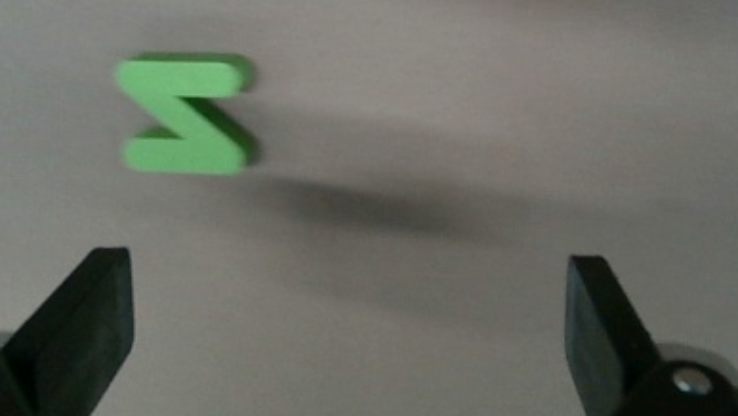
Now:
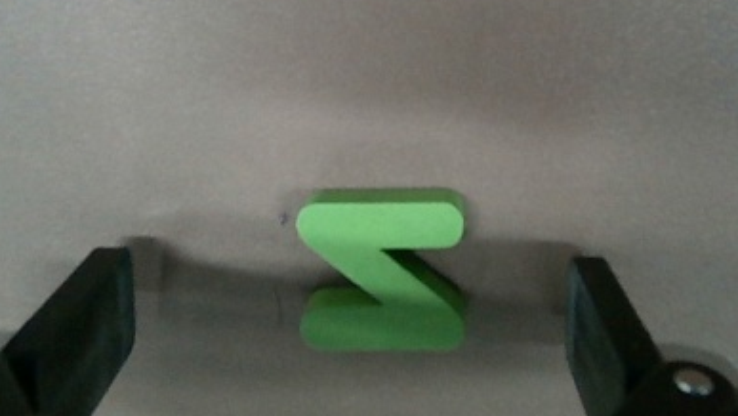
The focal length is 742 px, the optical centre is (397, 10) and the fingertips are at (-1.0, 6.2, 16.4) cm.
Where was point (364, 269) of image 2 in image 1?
[167, 112]
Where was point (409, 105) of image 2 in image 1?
out of view
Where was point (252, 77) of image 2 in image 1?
out of view
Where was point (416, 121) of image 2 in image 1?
out of view
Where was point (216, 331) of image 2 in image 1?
[66, 154]
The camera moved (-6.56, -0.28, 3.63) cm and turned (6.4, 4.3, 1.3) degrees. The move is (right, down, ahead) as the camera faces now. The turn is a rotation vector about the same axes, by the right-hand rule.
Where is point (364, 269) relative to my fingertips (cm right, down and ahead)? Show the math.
Match in image 1: (167, 112)
Lens distortion: small
Corrected for the turn = (167, 112) rotated by (-6.4, -4.3, -1.3) degrees = (102, 208)
Shift in x = 102 − 364 = -262 px
Pixels from centre = 102 − 397 = -295 px
Depth = (focal length × move right − pixels from centre × move ahead) / shift = (742 × (-6.56) − (-295) × 3.63) / (-262) = (-4867.52 − (-1070.85)) / (-262) = -3796.67 / (-262) = 14.5 cm
Right of the camera = (x − centre x) × depth / focal length = (364 − 397) × 14.5 / 742 = -0.6 cm
Down from the camera = (y − centre y) × depth / focal length = (269 − 10) × 14.5 / 742 = 5.1 cm
From the fingertips = (right, down, depth) − fingertips = (-0.6, 5.1, 14.5) − (-1.0, 6.2, 16.4) = (0.4, -1.1, -1.9) cm
Would closing now pinch that exact spot? maybe
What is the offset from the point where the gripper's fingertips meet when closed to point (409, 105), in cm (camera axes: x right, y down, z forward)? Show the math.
Match in image 1: out of view, so can't triangulate
Depth ≈ 14.7 cm
Right of the camera = (x − centre x) × depth / focal length = (409 − 397) × 14.7 / 742 = 0.2 cm
Down from the camera = (y − centre y) × depth / focal length = (105 − 10) × 14.7 / 742 = 1.9 cm
From the fingertips = (right, down, depth) − fingertips = (0.2, 1.9, 14.7) − (-1.0, 6.2, 16.4) = (1.2, -4.3, -1.7) cm
Would closing now pinch that exact spot? no
